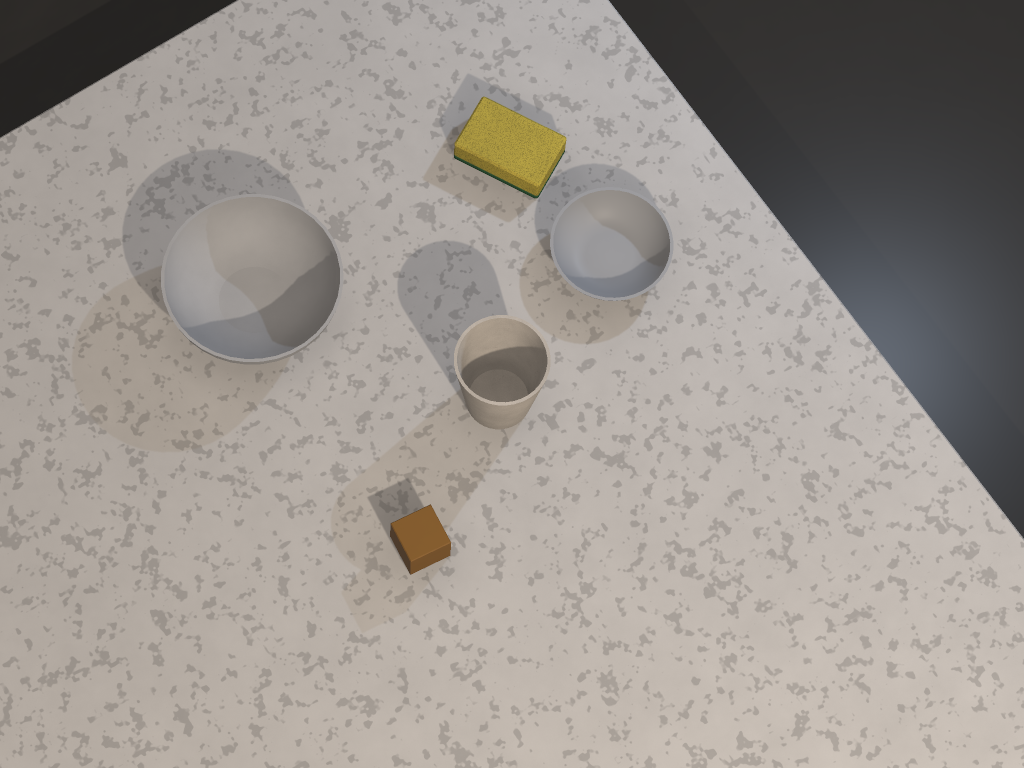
<question>The block at (420, 539) — depth? Answer in feet.</question>
<answer>8.9 feet</answer>
<question>What's the as-the-crow-flies distance from the block at (420, 539) to the cup at (501, 369)? Answer in feet.</question>
<answer>0.6 feet</answer>
<question>Is the gap between the camera and the cup at (501, 369) smaller than 20 feet?</question>
<answer>yep</answer>
<question>Using depth, how far is the bowl at (252, 279) from the spot at pixel (347, 651)? Answer in feet.</question>
<answer>1.2 feet</answer>
<question>how far away is the bowl at (252, 279) from the camera in this shot
Answer in feet.</question>
<answer>9.3 feet</answer>
<question>Give me the range from the camera to the spot at pixel (411, 750). Answer in feet.</question>
<answer>8.8 feet</answer>
